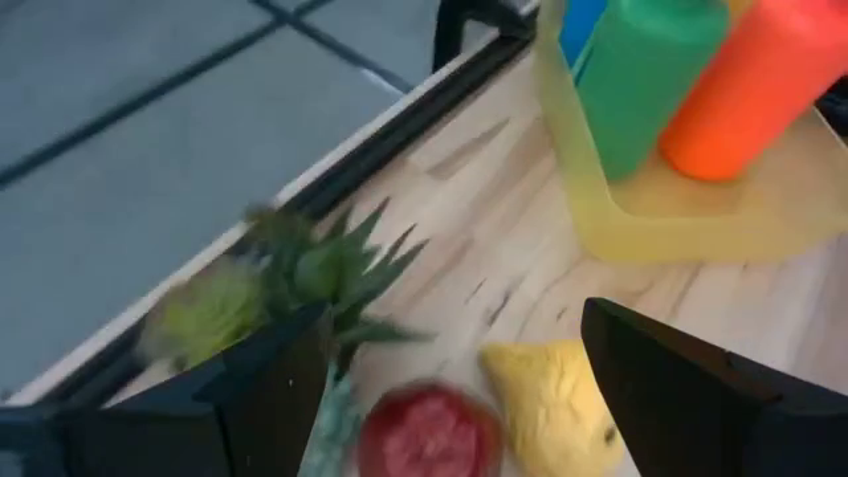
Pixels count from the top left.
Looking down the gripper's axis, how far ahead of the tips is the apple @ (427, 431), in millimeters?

About 50 mm.

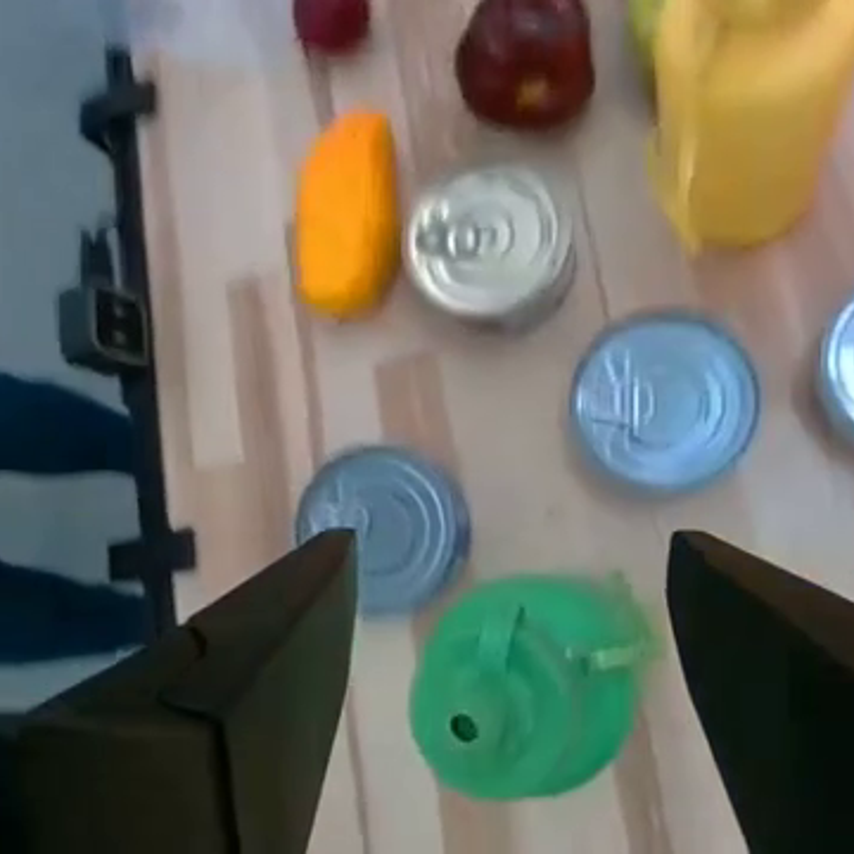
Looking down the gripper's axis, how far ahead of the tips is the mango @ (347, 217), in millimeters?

About 329 mm.

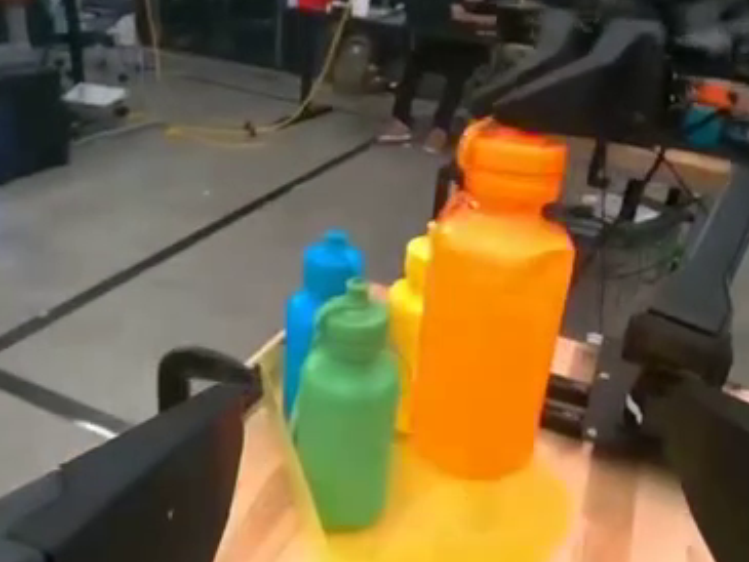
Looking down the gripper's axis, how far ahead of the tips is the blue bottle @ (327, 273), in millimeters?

About 403 mm.

